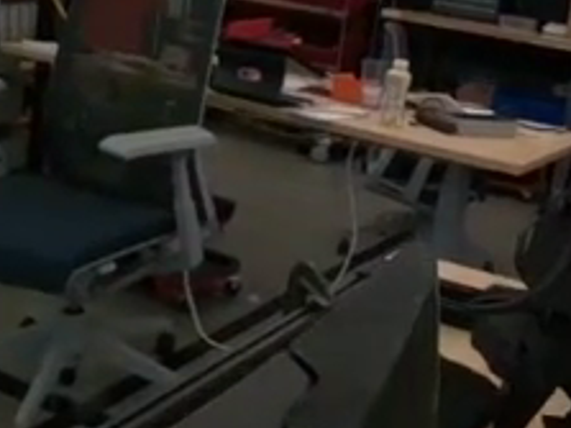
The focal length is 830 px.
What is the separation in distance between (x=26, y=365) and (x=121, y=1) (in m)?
1.045

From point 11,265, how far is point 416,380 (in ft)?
6.476

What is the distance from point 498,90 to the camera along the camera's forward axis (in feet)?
14.380

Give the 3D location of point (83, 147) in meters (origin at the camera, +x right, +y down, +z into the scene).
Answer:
(-0.543, -0.191, 2.454)

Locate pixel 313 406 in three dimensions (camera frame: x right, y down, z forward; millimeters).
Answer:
(3, 15, 67)

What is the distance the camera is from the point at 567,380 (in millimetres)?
509

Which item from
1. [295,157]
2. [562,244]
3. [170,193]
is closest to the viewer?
[562,244]

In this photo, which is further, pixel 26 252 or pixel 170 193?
pixel 170 193

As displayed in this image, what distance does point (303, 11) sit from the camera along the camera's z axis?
483.3 centimetres

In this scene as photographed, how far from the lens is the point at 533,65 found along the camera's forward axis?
445.0cm

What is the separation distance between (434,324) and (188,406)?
58.1 centimetres

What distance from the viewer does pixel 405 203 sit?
138.16 inches

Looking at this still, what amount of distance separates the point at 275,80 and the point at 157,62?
1.040 feet

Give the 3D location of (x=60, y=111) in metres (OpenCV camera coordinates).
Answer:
(-0.628, -0.301, 2.544)

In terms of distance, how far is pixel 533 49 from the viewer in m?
4.431

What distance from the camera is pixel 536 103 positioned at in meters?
4.016

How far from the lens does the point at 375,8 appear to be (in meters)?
4.788

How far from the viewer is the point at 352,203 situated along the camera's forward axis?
371.3 cm

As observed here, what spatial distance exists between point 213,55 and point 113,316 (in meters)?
0.919

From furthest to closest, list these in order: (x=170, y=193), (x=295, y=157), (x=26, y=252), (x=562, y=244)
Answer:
(x=295, y=157) → (x=170, y=193) → (x=26, y=252) → (x=562, y=244)

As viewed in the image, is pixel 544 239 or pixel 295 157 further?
pixel 295 157

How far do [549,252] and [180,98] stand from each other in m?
1.877

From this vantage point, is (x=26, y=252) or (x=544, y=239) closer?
(x=544, y=239)
